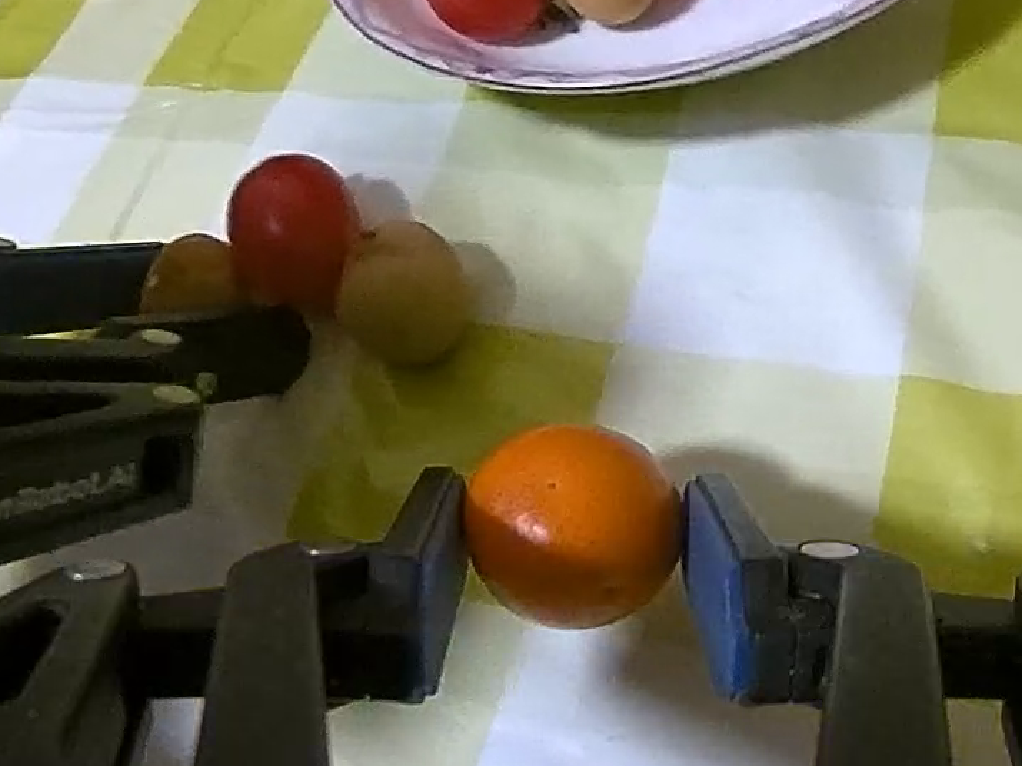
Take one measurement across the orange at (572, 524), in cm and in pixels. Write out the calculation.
Actual size ≈ 2.7 cm
Edge pixels: (572, 425), (572, 628)
Apparent size = 628 − 425 = 203 px
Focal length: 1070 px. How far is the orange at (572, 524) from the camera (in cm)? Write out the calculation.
Distance = focal length × actual size / apparent size = 1070 × 2.7 / 203 = 14.2 cm
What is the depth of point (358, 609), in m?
0.10
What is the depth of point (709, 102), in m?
0.24
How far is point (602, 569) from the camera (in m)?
0.13
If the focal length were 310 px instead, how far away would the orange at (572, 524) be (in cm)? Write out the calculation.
Distance = focal length × actual size / apparent size = 310 × 2.7 / 203 = 4.1 cm
